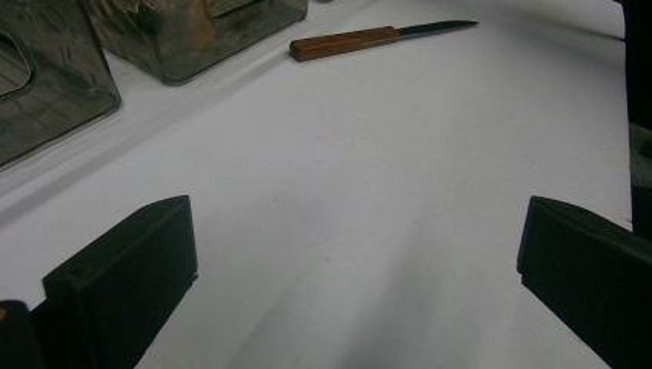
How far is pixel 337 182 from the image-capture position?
17.8cm

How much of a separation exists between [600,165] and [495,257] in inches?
4.77

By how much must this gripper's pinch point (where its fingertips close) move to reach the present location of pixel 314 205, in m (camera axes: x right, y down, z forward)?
(-0.015, 0.003, 0.053)

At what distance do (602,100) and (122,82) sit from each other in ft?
1.170

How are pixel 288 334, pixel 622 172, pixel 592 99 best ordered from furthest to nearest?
1. pixel 592 99
2. pixel 622 172
3. pixel 288 334

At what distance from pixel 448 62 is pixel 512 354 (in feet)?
0.738

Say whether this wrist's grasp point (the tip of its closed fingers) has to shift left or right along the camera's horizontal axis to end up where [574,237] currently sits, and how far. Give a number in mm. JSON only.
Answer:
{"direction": "right", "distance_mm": 41}

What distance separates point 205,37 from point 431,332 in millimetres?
207

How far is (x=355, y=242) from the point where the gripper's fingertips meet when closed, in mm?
47

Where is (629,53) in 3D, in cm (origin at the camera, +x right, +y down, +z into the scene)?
(29.5, -12.8, 32.3)

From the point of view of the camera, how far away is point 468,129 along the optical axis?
221 mm

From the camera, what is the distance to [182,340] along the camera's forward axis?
0.394 ft

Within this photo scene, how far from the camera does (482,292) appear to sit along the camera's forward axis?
0.484 ft

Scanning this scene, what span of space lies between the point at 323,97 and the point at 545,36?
268mm

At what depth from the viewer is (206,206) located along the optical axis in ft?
0.518

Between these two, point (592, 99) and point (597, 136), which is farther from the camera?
point (592, 99)

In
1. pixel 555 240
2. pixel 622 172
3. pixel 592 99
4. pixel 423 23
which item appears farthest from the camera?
pixel 423 23

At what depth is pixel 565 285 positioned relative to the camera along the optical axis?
0.231 feet

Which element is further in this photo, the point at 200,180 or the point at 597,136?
the point at 597,136

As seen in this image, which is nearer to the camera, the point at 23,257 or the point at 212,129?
the point at 23,257

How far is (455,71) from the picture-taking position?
0.269m

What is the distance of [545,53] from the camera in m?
0.311

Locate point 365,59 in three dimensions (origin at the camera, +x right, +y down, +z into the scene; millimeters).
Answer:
(31, -99, 262)

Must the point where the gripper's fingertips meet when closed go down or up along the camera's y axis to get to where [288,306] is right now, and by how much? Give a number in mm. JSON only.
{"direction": "down", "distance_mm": 41}

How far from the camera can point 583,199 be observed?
194mm

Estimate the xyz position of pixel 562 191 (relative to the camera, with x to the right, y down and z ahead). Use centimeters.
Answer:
(14.0, 0.4, 19.6)
